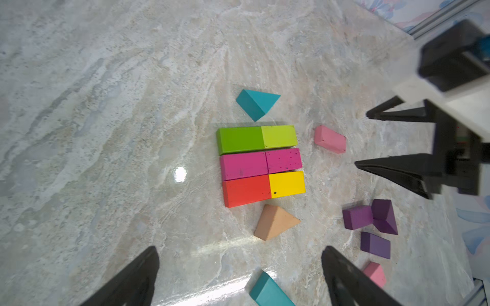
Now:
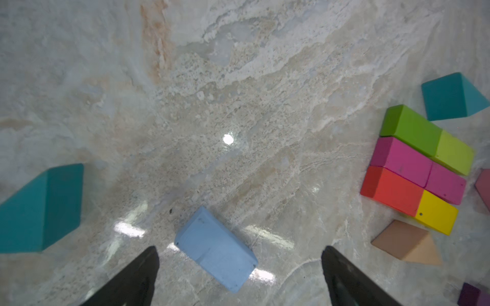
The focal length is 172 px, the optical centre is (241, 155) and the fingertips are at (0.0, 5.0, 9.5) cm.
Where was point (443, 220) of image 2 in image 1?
[295, 185]
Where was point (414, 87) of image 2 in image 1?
[231, 105]
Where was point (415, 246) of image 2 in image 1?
[272, 223]
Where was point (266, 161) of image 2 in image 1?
[121, 237]
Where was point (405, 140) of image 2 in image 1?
[234, 151]
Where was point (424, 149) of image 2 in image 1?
[252, 148]
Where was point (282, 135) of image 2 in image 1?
[127, 208]
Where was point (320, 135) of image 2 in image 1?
[166, 186]
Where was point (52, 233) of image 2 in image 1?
out of view
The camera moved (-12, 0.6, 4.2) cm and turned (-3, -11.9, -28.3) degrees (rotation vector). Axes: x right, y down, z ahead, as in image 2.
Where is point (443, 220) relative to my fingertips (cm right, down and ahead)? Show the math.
In image 1: (295, 185)
Lens distortion: small
Without the rotation = (295, 185) rotated by (3, 11.9, 28.3) degrees = (314, 211)
Disparity in x = 314 - 443 = -129 px
Pixels from centre = 314 - 241 = 73 px
Depth = (focal length * move right - pixels from centre * move ahead) / disparity = (172 * (-12) - 73 * 4.2) / (-129) = (-2064 - 306.6) / (-129) = -2370.6 / (-129) = 18.4 cm
Right of the camera ≈ 21.8 cm
Down from the camera ≈ 6.5 cm
From the fingertips = (right, down, depth) - fingertips = (21.8, 6.5, 18.4) - (0.0, 5.0, 9.5) = (21.8, 1.5, 8.9) cm
If I closed now, would that point be between the fingertips? no
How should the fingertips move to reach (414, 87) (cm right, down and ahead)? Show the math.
In image 1: (231, 105)
Lens distortion: small
Without the rotation = (231, 105) rotated by (3, 11.9, 28.3) degrees = (294, 104)
Disparity in x = 294 - 414 = -120 px
Pixels from centre = 294 - 241 = 53 px
Depth = (focal length * move right - pixels from centre * move ahead) / disparity = (172 * (-12) - 53 * 4.2) / (-120) = (-2064 - 222.6) / (-120) = -2286.6 / (-120) = 19.1 cm
Right of the camera ≈ 19.4 cm
Down from the camera ≈ -7.1 cm
From the fingertips = (right, down, depth) - fingertips = (19.4, -7.1, 19.1) - (0.0, 5.0, 9.5) = (19.4, -12.1, 9.6) cm
If I closed now, would that point be between the fingertips? no
